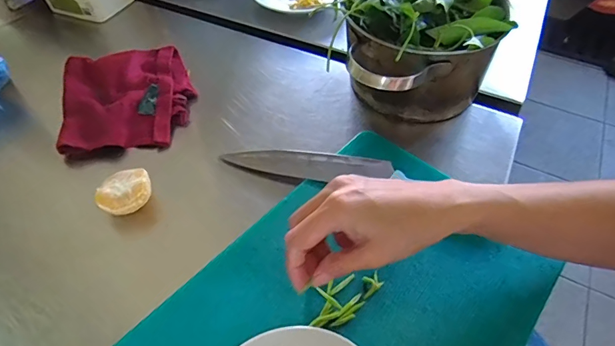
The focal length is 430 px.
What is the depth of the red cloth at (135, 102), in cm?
52.6
